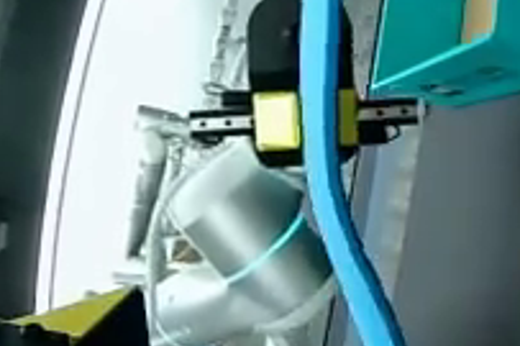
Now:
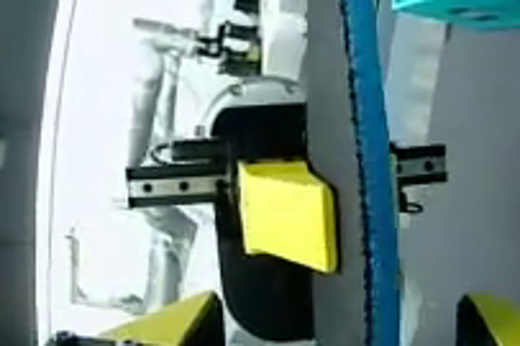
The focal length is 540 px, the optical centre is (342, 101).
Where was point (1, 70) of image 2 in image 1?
[6, 153]
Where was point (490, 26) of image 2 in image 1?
[459, 102]
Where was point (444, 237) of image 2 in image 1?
[423, 298]
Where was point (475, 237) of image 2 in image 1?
[449, 293]
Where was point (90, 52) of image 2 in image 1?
[95, 142]
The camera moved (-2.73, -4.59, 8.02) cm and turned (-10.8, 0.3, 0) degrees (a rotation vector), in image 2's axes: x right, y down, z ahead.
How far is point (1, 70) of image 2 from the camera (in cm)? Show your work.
Same point in image 1: (6, 153)
Lens distortion: too large to triangulate
Estimated depth ≈ 423.7 cm
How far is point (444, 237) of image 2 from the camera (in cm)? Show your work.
Same point in image 1: (423, 298)
Lens distortion: too large to triangulate
Estimated depth ≈ 77.8 cm
